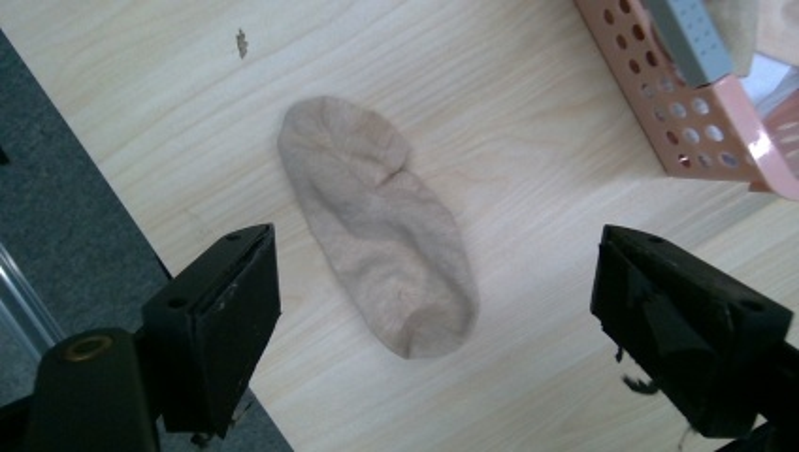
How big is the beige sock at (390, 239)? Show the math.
True size ≈ 17.2 cm
Edge pixels: (304, 100), (456, 347)
Size in the image = √((456 − 304)² + (347 − 100)²) = 290 px
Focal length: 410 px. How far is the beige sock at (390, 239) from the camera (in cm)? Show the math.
Depth = focal length × true size / size in the image = 410 × 17.2 / 290 = 24.3 cm
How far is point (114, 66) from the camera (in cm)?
23.4
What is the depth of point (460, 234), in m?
0.253
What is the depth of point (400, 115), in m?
0.243
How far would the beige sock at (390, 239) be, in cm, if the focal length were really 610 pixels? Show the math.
Depth = focal length × true size / size in the image = 610 × 17.2 / 290 = 36.2 cm
